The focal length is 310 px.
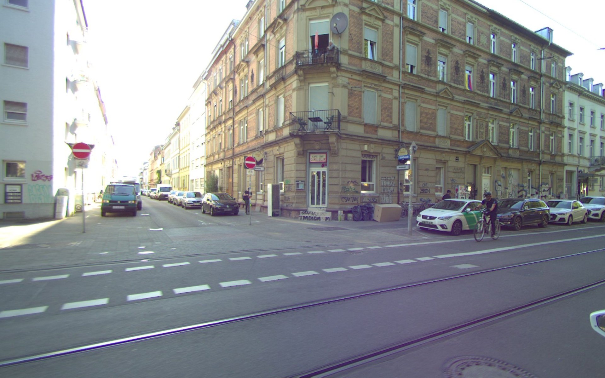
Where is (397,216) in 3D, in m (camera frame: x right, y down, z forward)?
(5.47, 1.42, 18.25)

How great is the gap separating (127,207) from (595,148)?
1910 inches

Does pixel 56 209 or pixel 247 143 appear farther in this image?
pixel 247 143

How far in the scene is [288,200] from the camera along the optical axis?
60.8ft

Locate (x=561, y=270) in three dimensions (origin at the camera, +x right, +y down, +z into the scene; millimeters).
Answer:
(5199, 1539, 6289)

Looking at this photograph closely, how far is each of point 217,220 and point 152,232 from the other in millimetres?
5057

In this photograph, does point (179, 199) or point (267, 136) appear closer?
point (267, 136)

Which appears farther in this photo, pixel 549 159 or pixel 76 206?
pixel 549 159

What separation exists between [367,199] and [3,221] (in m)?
17.6

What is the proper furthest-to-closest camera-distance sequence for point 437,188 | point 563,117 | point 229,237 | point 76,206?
1. point 563,117
2. point 437,188
3. point 76,206
4. point 229,237

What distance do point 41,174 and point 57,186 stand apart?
55.1 inches

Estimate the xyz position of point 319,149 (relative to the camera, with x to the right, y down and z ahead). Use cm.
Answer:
(84, -230, 1787)

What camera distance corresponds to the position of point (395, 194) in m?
19.8

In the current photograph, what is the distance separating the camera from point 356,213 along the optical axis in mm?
17155

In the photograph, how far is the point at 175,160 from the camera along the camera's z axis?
62.5 metres

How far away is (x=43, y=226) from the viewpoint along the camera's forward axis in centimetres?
1234

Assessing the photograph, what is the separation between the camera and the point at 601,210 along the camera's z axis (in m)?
20.8

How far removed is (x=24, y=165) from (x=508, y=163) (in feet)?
110

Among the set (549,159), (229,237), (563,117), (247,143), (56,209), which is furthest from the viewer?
(563,117)

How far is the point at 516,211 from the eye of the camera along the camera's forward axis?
49.9ft

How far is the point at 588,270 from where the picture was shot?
620cm

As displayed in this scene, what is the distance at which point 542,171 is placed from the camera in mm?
29520

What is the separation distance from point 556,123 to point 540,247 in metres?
29.0
